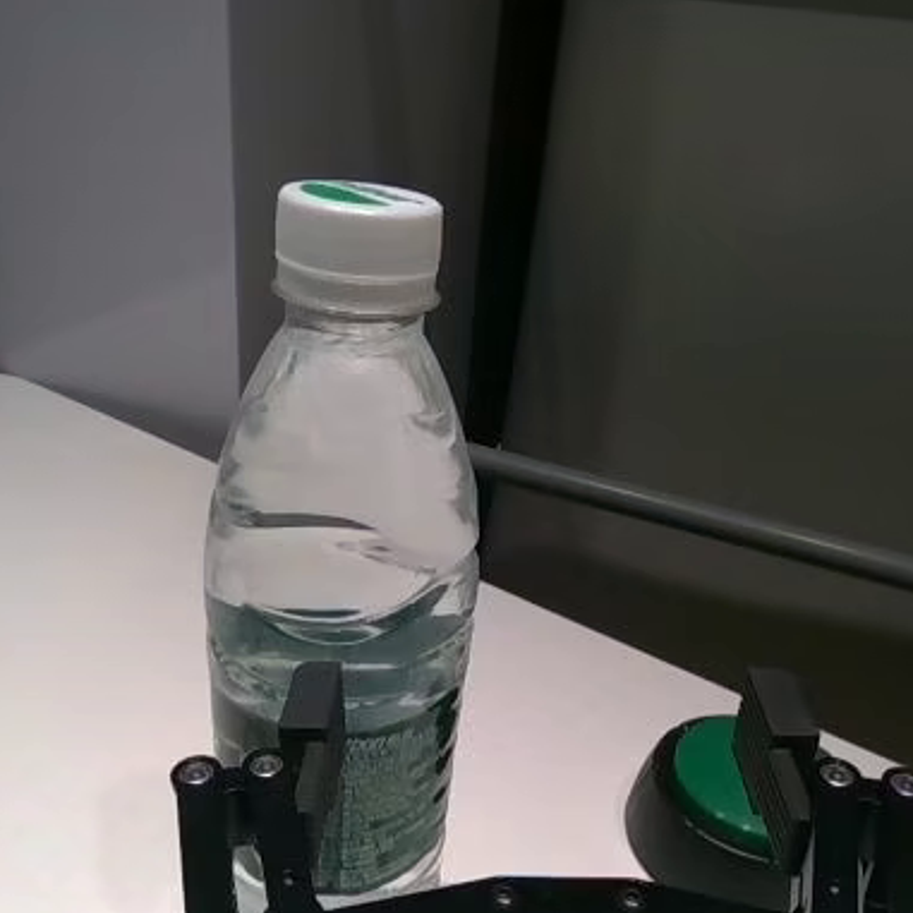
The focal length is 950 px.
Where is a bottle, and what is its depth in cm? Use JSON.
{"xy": [343, 530], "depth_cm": 17.5}
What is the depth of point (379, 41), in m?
0.599
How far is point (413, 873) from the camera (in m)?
0.243
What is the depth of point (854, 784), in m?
0.144
